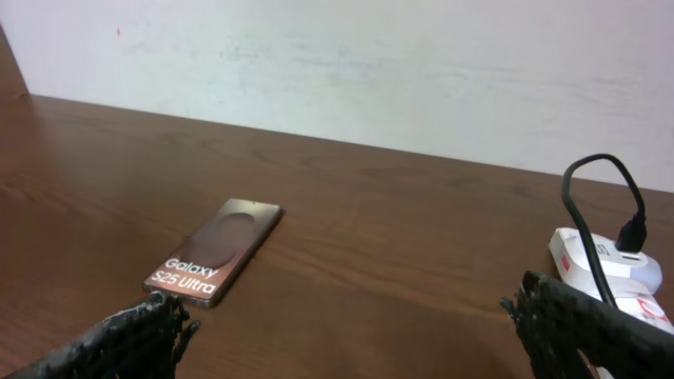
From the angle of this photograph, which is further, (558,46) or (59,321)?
(558,46)

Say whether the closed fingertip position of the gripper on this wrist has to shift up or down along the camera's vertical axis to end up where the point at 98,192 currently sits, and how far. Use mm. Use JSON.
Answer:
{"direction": "up", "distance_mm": 29}

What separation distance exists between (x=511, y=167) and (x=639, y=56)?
21.6 cm

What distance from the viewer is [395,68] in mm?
555

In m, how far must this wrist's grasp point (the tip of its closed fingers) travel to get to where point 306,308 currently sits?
0.225

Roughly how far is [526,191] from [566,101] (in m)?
0.145

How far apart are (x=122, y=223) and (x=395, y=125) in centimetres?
43.6

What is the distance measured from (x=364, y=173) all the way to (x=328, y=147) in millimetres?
113

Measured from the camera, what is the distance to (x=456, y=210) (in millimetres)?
453

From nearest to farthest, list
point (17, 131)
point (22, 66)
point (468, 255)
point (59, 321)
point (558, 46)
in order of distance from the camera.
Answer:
point (59, 321)
point (468, 255)
point (558, 46)
point (17, 131)
point (22, 66)

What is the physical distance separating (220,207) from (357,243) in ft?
0.608

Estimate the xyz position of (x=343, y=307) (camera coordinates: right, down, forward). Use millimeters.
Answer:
(9, 109, 308)

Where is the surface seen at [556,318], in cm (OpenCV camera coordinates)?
(4.9, 2.9, 7.5)

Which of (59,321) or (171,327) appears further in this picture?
(59,321)

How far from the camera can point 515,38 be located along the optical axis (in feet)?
1.591

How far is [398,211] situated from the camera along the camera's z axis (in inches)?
17.60

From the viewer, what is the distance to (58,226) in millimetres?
398

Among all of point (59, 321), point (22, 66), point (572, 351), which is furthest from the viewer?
point (22, 66)

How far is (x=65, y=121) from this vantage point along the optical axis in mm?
697

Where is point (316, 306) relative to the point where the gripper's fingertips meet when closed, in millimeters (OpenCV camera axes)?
(-15, 73, 214)

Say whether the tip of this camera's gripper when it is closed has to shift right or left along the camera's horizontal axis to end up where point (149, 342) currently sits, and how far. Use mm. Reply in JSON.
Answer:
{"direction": "left", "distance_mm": 43}

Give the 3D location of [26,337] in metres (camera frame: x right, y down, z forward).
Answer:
(-0.248, 0.121, 0.274)

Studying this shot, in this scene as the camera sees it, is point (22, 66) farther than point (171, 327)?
Yes

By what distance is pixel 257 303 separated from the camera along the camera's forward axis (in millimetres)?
309

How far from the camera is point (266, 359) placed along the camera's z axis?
263 mm

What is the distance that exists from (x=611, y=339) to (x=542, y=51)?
0.536 metres

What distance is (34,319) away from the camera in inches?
11.36
